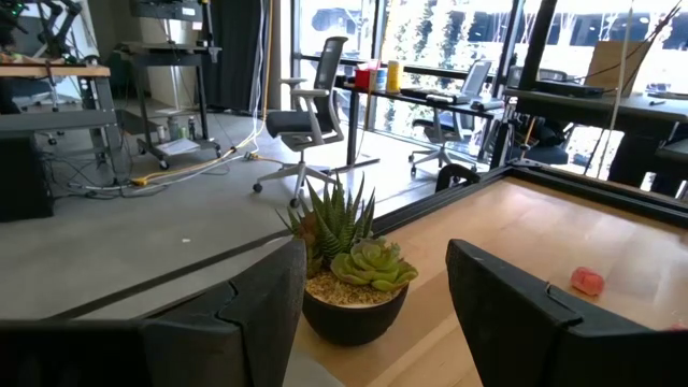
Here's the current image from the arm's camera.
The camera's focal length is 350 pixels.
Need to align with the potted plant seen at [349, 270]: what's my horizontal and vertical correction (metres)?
0.008 m to the left and 0.108 m down in the tool frame.

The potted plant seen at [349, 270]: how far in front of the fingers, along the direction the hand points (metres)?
Still 0.166 m.

